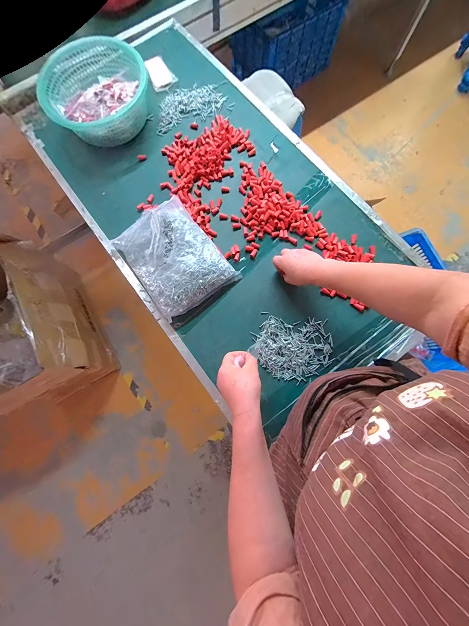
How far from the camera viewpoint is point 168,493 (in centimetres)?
118.9

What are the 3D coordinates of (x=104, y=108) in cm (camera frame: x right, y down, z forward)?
(-34.0, -53.4, 63.5)

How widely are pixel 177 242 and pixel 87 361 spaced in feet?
2.441

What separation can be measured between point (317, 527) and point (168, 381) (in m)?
1.146

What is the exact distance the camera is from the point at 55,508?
1136 mm

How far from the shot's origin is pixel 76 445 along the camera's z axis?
1224 millimetres

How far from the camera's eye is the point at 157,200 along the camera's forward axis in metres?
0.660

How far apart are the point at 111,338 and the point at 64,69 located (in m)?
1.033

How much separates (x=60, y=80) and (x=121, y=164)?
25.2cm

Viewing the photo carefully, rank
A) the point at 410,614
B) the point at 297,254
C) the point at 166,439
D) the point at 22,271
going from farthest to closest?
1. the point at 166,439
2. the point at 22,271
3. the point at 297,254
4. the point at 410,614

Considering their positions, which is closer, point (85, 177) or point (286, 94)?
point (85, 177)

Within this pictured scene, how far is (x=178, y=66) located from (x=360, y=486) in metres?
1.106

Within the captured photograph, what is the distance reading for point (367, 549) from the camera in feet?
0.572

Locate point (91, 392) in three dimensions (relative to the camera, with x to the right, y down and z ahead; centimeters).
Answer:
(-73.5, 40.8, 124.3)

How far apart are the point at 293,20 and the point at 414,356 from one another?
2020mm

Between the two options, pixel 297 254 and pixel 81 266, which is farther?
pixel 81 266

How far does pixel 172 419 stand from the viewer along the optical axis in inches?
49.01

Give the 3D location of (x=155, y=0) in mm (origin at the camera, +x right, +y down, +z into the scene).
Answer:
(-280, -1110, 863)

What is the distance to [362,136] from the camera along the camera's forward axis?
1.590 meters

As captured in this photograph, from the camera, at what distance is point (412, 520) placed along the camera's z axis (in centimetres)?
15.7

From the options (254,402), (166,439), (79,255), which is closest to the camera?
(254,402)

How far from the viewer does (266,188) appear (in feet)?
2.115
